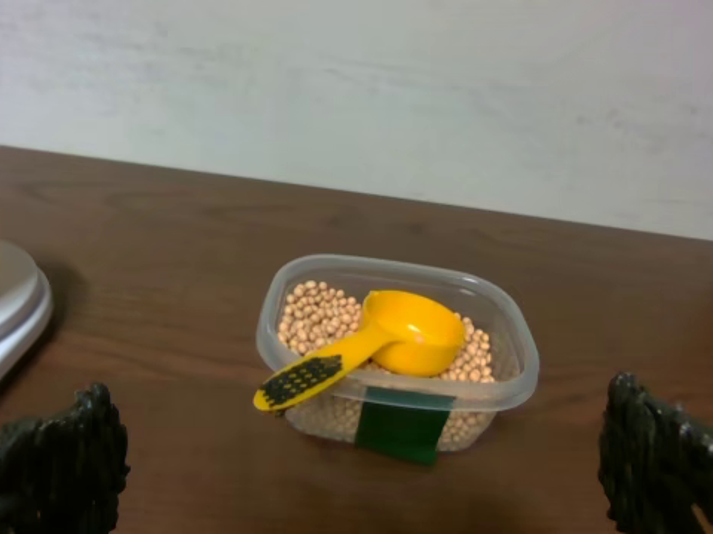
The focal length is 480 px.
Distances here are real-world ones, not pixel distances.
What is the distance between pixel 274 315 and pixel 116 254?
235 mm

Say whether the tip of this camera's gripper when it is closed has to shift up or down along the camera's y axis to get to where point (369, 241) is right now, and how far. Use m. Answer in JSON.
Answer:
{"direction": "up", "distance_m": 0.062}

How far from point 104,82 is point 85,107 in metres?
0.04

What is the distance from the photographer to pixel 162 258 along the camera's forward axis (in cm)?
43.4

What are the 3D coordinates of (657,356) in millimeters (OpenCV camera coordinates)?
(250, 75, 399)

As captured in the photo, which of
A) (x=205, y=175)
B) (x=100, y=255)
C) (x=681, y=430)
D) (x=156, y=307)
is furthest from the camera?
(x=205, y=175)

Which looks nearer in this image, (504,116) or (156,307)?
(156,307)

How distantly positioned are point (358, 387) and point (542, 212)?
47.5 cm

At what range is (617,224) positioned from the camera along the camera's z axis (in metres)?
0.63

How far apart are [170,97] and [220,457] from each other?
1.432ft

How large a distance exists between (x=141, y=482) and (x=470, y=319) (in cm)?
22.3

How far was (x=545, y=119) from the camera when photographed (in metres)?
0.57

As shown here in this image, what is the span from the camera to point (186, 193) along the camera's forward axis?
55.5 cm

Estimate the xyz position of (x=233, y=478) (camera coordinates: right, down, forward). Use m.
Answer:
(-0.067, 0.116, 0.262)

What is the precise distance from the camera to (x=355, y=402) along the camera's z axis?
25.6 centimetres

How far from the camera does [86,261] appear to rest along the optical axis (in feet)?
1.36

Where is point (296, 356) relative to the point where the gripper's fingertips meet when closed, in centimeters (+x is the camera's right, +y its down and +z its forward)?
(-3.0, 1.2, 15.4)

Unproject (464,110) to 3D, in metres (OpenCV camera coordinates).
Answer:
(0.126, -0.183, 0.561)

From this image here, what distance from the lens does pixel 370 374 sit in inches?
9.48

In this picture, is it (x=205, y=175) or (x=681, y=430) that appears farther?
(x=205, y=175)

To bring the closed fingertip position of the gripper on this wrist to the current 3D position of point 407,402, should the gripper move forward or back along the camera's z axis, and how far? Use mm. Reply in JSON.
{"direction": "forward", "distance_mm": 147}

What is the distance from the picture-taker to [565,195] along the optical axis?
2.016ft

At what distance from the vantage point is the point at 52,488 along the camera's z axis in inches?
3.05

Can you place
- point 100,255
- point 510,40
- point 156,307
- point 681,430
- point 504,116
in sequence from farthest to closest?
point 504,116 → point 510,40 → point 100,255 → point 156,307 → point 681,430

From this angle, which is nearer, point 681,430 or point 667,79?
point 681,430

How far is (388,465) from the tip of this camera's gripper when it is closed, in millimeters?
204

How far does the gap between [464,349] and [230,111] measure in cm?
40.6
